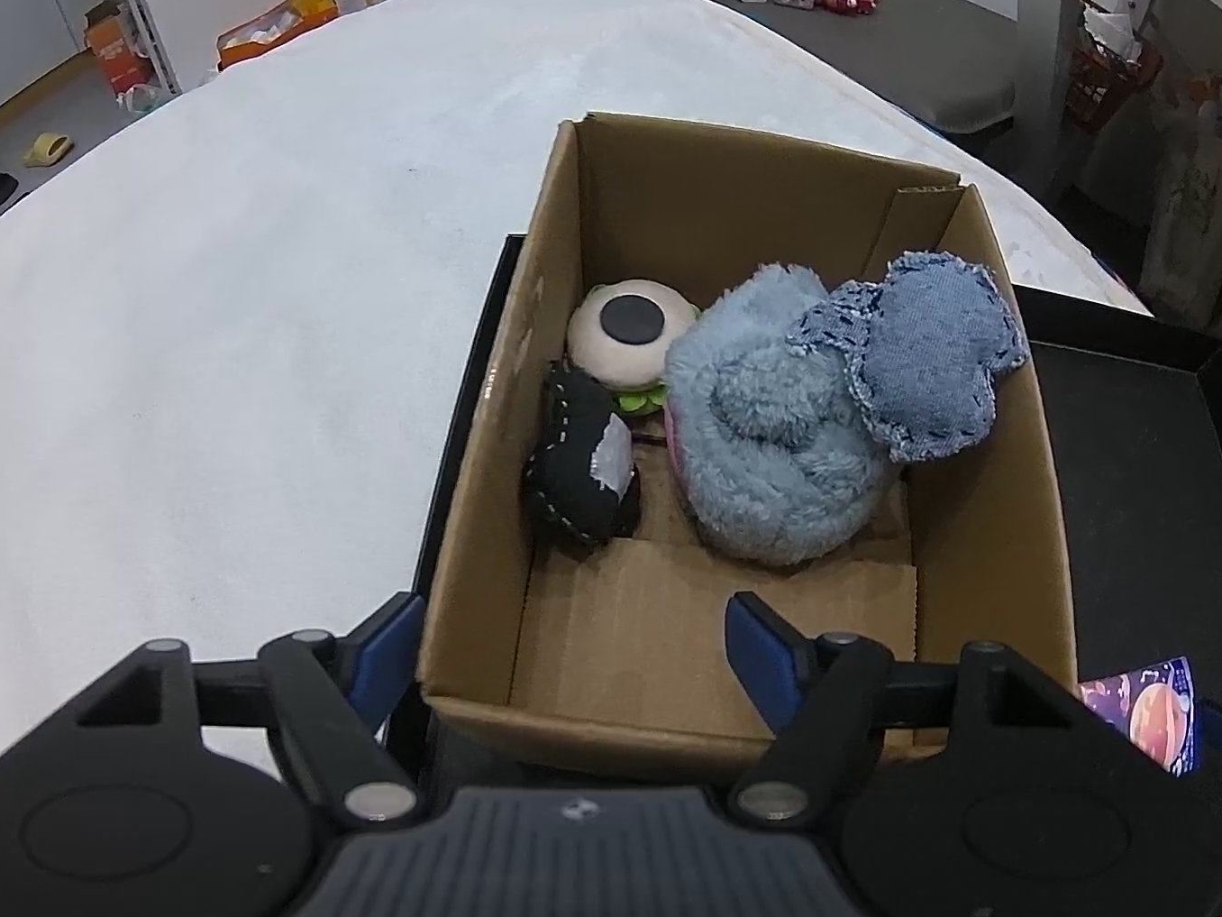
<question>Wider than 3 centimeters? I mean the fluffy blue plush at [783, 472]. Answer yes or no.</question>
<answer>Yes</answer>
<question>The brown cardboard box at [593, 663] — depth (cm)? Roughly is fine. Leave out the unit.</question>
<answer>21</answer>
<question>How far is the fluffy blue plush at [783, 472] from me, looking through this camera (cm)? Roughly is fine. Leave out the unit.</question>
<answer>19</answer>
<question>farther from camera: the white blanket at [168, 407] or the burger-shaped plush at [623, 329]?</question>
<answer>white blanket</answer>
